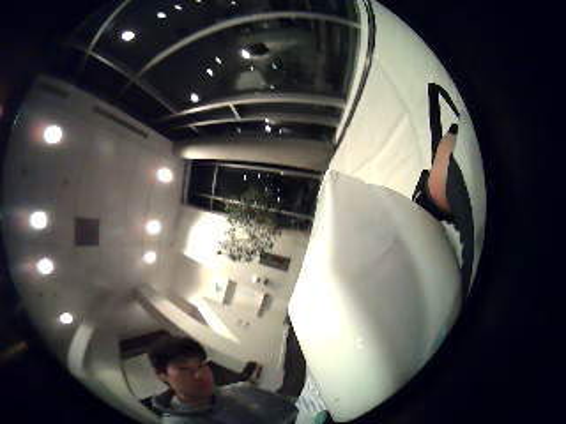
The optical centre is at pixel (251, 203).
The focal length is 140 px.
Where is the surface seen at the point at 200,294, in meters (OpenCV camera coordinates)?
(-1.425, 2.603, 3.275)

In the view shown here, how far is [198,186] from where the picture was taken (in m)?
3.930

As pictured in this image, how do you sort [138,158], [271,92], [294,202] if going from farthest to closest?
[294,202]
[138,158]
[271,92]

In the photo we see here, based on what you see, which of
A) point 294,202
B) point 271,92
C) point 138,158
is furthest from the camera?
point 294,202

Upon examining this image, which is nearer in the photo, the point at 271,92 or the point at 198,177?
the point at 271,92

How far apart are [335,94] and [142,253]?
16.359 feet

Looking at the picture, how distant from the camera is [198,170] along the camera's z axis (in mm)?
3982

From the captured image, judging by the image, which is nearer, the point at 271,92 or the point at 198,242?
the point at 271,92

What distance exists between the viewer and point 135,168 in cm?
225.3

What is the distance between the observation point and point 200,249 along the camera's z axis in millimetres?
3310

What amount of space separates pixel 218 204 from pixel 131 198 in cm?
215.6

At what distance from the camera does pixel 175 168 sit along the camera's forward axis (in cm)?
331.1

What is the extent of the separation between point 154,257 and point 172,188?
1.951 meters

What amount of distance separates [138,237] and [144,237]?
15.5 centimetres

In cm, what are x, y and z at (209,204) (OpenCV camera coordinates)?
(-117.2, 3.9, 377.9)

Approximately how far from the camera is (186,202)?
12.175ft

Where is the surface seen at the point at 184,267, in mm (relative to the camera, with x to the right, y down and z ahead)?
(-1958, 1931, 3559)

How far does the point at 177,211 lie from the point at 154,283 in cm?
228.8

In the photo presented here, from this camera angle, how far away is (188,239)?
3.462 metres

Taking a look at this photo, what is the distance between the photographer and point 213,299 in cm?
315.6

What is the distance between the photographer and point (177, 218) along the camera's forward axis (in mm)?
3692

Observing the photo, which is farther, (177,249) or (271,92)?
(177,249)

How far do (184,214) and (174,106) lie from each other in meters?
2.734
